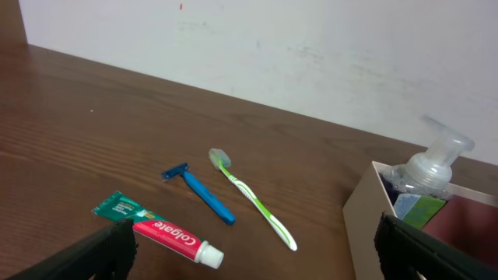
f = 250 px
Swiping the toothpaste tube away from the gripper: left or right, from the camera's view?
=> left
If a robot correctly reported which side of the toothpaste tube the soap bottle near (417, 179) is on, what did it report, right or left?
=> right
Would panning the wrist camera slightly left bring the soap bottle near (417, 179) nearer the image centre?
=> no
